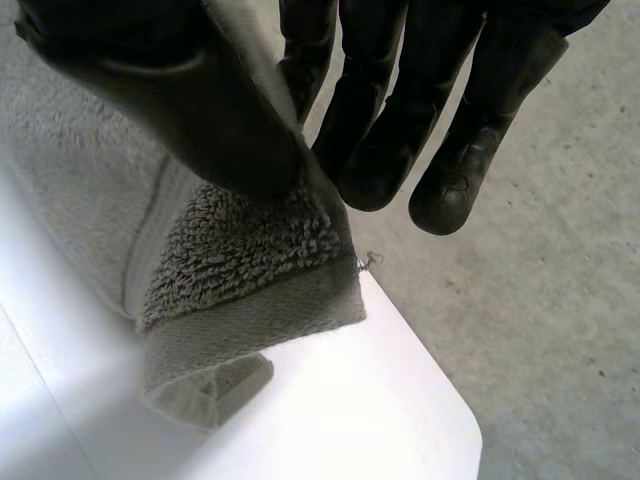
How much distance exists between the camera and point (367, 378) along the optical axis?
0.560 meters

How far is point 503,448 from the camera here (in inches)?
26.70

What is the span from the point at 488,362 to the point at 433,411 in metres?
0.134

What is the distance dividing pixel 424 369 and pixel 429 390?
0.118 feet

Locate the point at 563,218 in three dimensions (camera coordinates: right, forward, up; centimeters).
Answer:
(36.4, 57.7, 2.7)

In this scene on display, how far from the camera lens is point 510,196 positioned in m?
0.605

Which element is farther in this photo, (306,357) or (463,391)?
(463,391)

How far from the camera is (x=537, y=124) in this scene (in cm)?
57.2

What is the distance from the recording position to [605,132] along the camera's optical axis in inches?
21.11

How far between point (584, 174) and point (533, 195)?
2.74 inches

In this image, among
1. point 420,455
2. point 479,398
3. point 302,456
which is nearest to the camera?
point 302,456

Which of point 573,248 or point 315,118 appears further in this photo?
point 315,118

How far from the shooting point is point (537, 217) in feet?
1.945

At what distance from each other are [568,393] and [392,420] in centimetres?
30.3

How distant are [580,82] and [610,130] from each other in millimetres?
78

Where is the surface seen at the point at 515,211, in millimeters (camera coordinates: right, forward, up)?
(307, 605, 39)

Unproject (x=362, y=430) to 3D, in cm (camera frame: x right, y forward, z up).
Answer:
(5.7, 48.8, -24.1)

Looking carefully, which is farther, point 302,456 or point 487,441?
point 487,441

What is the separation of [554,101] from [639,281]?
0.280 m

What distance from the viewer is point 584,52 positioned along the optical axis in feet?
1.746

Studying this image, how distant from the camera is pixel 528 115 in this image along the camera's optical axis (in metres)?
0.575

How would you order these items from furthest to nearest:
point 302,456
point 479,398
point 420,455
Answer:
point 479,398 → point 420,455 → point 302,456

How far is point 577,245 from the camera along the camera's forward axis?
1.885 ft
